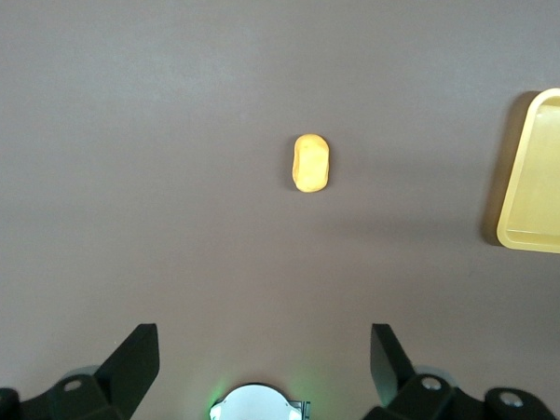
nearest pick (the point at column 552, row 366, the potato seen at column 311, row 162) = The potato seen at column 311, row 162
depth order the point at column 102, row 297 vs the point at column 478, row 117 - farther = The point at column 102, row 297
the point at column 102, row 289 distance from viewpoint = 70.1 cm
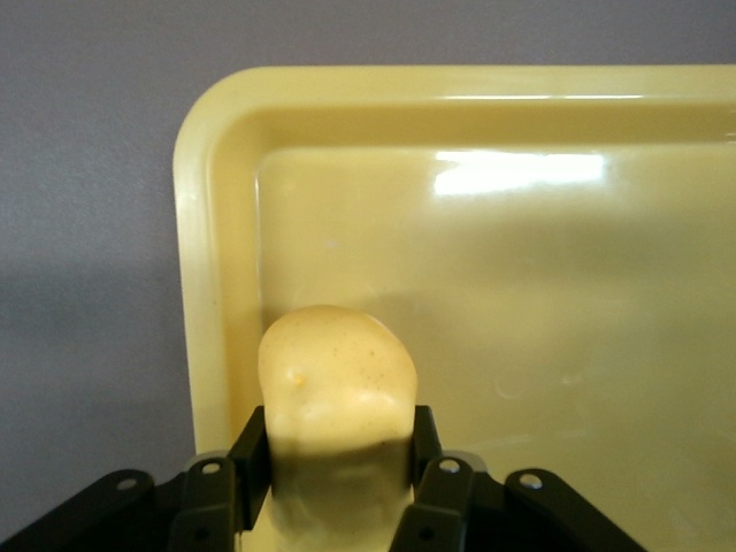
nearest pick (the point at column 291, row 223, the potato seen at column 337, row 397) = The potato seen at column 337, row 397
the point at column 114, row 92 distance from viewpoint = 19.1 cm
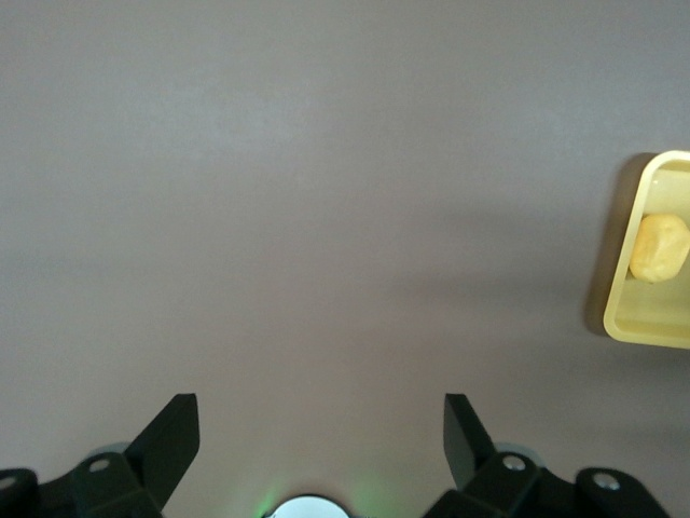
nearest pick (the potato seen at column 660, row 247, the point at column 161, row 489) = The point at column 161, row 489
the point at column 210, row 263 distance from viewpoint = 62.5 cm
